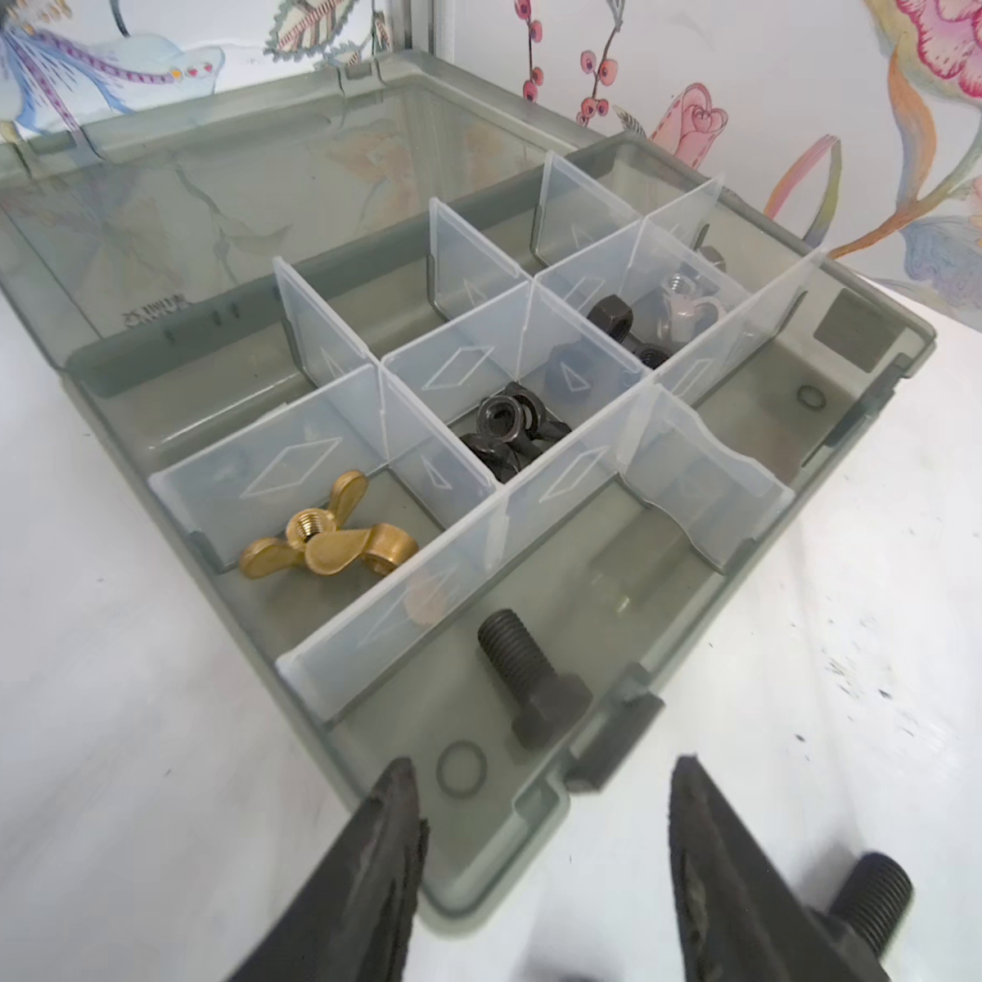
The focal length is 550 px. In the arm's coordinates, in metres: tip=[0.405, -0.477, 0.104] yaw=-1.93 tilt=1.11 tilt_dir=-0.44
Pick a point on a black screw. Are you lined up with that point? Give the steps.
Black screw: pixel (528, 682)
Going straight down, the gripper lands at: (519, 821)
Gap right in the image ≈ 0.005 m
Gap up in the image ≈ 0.039 m
Image right, in the arm's axes = (cos(yaw), sin(yaw)) = (cos(-1.93), sin(-1.93)) = (-0.352, -0.936)
Image up, in the arm's axes = (-sin(yaw), cos(yaw)) = (0.936, -0.352)
Move = gap right × image right + gap up × image up = 0.005 × (-0.352, -0.936) + 0.039 × (0.936, -0.352) = (0.035, -0.018) m
New position = tip + move = (0.405, -0.477) + (0.035, -0.018) = (0.440, -0.495) m
Distance to move = √(0.035² + (-0.018)²) = 0.039 m
Lined up (within 0.02 m)? 0.039 ≥ 0.02, so no
